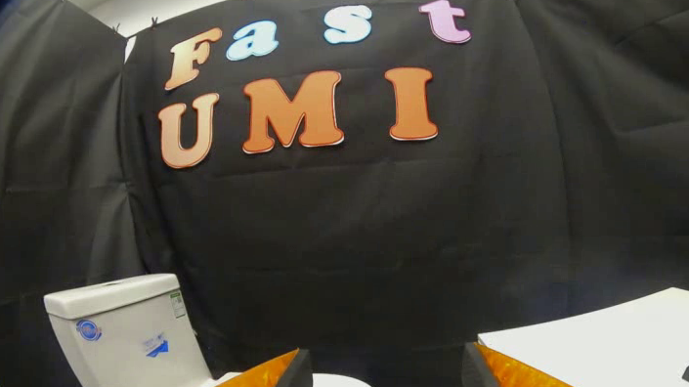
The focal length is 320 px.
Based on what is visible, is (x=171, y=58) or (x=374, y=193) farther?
(x=171, y=58)

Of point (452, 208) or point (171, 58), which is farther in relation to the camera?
point (171, 58)

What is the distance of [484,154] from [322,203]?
62.0cm

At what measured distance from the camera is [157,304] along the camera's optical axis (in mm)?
625

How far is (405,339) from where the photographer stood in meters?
1.05

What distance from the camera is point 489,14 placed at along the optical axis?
110.9cm

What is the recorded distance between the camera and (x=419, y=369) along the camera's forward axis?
102.5 cm

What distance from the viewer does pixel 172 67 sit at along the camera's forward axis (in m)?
1.32

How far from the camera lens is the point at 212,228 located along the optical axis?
121.0 cm

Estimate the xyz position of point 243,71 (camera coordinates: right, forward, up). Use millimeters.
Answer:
(-444, 1243, 604)

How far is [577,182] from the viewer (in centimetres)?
92.9

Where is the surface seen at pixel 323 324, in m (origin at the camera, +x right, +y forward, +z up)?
(-0.090, 1.115, -0.564)

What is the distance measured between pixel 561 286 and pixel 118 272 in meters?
1.80

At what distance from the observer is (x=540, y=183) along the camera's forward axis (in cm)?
100.3

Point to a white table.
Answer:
(634, 344)

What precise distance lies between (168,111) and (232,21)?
591 millimetres

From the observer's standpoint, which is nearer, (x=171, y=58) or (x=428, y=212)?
(x=428, y=212)

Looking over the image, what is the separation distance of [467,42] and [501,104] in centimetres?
35.3
